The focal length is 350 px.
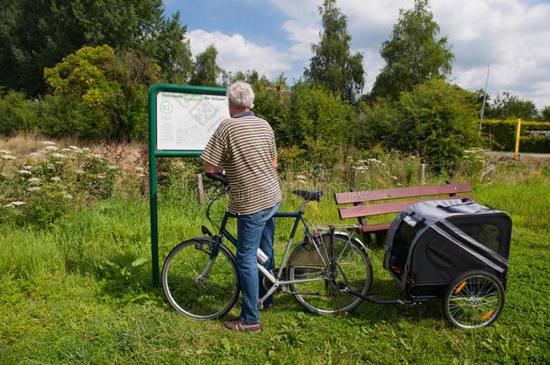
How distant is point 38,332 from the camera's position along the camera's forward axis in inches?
112

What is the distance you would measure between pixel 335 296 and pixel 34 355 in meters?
2.51

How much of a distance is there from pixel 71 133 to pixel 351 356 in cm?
1819

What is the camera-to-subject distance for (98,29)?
88.0 ft

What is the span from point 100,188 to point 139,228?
7.35ft

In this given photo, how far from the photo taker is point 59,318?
303cm

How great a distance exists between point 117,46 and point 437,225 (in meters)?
30.5

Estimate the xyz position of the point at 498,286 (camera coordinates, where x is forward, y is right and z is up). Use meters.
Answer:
(2.81, 1.81, -0.84)

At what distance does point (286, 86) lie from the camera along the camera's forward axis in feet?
62.9

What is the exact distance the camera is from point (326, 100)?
507 inches

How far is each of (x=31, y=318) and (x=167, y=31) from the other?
107ft

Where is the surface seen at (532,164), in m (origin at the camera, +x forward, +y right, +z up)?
(10.38, 7.73, 0.54)

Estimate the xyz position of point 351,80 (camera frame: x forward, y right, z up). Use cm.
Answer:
(3456, 761, 1018)

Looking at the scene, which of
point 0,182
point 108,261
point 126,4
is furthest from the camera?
point 126,4

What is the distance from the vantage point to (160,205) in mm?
5930

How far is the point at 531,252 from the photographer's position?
4492mm

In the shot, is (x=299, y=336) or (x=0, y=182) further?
(x=0, y=182)

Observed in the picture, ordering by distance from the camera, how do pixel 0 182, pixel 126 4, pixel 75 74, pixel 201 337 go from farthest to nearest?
pixel 126 4
pixel 75 74
pixel 0 182
pixel 201 337

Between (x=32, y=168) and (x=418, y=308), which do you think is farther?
(x=32, y=168)

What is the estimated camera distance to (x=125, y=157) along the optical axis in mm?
8430

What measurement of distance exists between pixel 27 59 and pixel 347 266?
35855 millimetres

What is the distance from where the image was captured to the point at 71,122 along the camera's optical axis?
16594 mm

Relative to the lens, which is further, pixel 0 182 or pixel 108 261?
pixel 0 182
